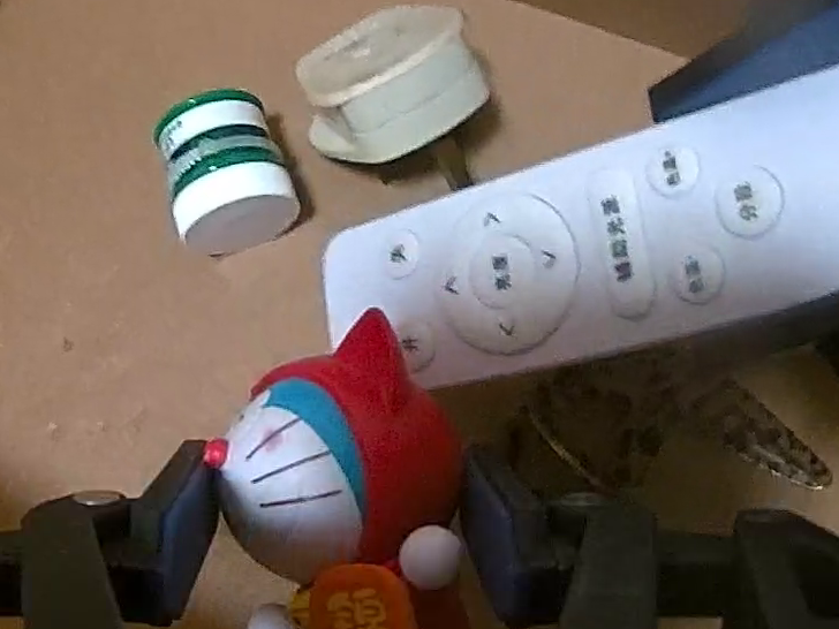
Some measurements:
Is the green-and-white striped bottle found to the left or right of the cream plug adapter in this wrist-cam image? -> Left.
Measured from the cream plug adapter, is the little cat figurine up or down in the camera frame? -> Down.
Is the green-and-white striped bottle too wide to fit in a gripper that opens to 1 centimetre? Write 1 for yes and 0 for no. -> 1
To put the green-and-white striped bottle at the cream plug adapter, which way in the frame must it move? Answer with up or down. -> Up.
